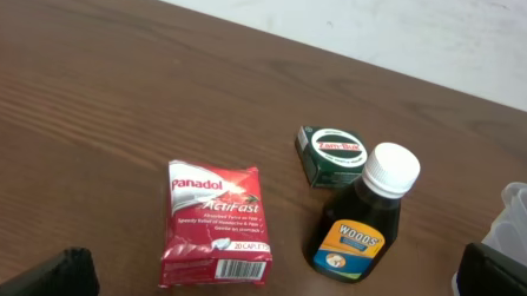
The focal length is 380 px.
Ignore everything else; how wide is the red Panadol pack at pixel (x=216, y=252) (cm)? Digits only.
6.7
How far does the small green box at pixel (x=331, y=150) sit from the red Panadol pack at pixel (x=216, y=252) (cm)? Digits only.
16.4
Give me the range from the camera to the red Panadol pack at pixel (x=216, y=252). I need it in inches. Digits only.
9.4
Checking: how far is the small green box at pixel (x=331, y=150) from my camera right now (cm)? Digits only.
36.1
